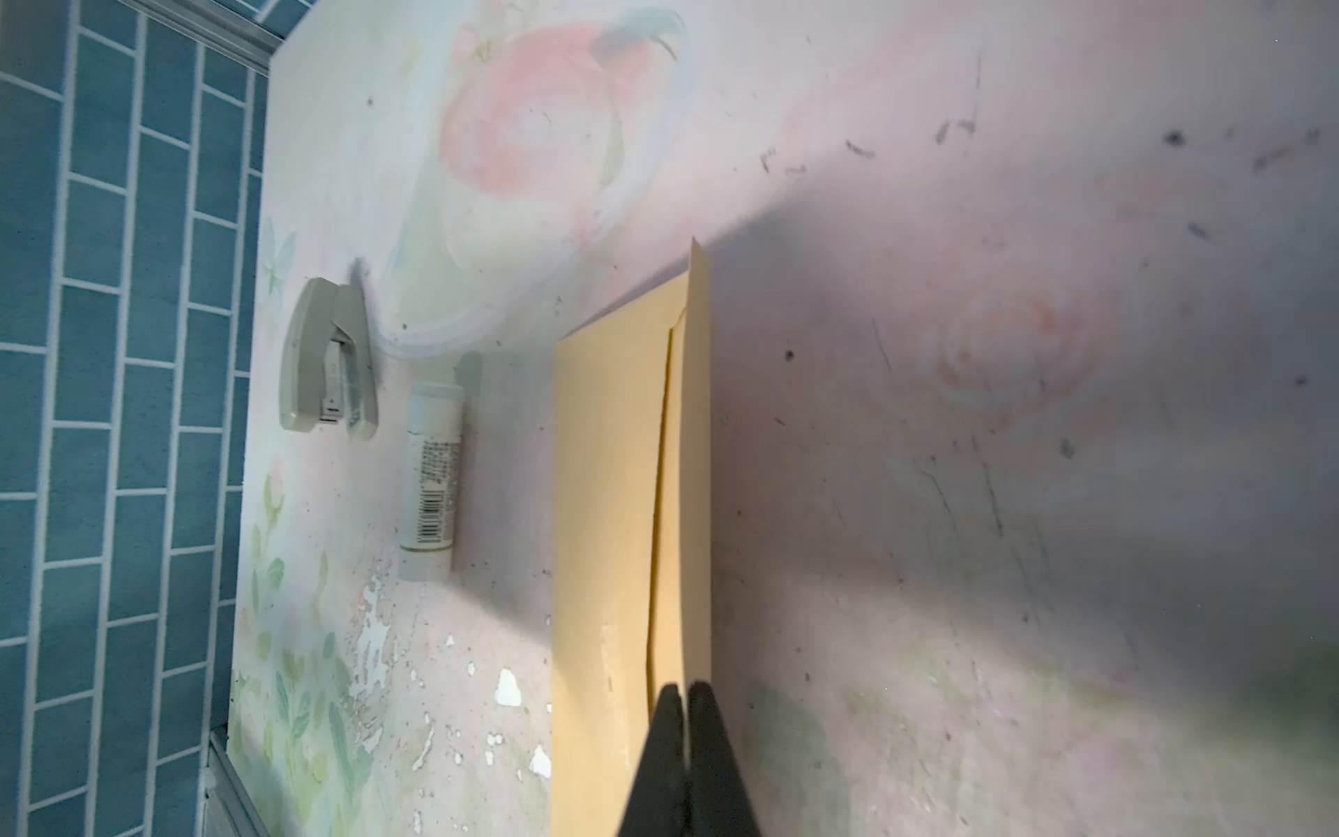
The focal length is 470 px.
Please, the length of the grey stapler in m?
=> The true length of the grey stapler, not its pixel size, is 0.096 m.
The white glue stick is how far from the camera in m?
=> From the lens, the white glue stick is about 0.243 m away.
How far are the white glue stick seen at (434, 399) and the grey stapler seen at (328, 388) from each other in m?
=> Straight-line distance, the white glue stick seen at (434, 399) to the grey stapler seen at (328, 388): 0.124 m.
